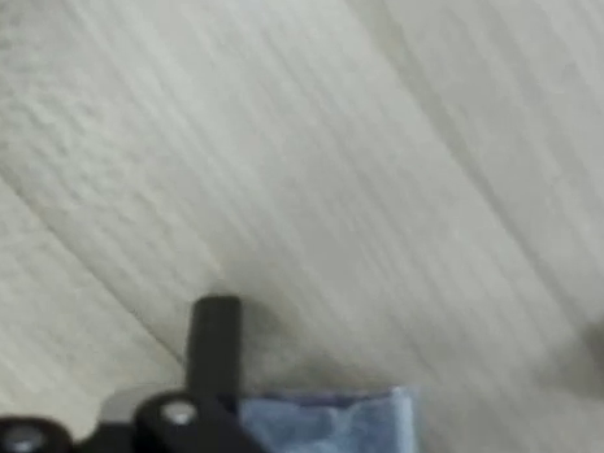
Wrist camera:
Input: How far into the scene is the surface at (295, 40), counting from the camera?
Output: 15.1 centimetres
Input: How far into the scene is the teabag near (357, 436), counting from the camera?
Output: 15.6 centimetres
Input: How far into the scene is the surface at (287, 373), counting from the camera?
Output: 16.7 centimetres
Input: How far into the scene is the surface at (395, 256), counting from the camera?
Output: 16.2 centimetres
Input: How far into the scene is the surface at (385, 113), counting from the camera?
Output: 15.5 centimetres
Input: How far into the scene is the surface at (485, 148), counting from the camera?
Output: 15.7 centimetres
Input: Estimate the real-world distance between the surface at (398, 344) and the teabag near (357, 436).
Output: 1.9 centimetres
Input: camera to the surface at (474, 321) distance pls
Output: 16.6 centimetres
